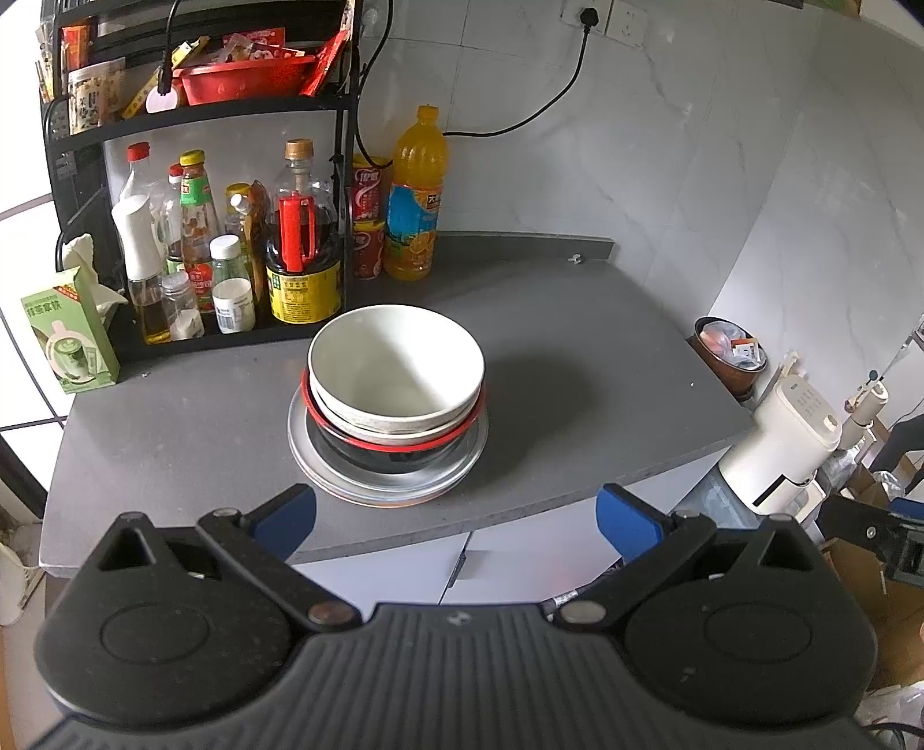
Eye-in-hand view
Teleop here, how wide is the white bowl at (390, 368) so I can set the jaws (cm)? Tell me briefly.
Around 14.9 centimeters across.
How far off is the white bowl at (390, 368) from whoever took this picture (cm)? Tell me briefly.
Depth: 43.0 centimeters.
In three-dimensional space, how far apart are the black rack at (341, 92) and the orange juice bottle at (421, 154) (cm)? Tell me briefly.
Straight line: 17.6 centimeters.
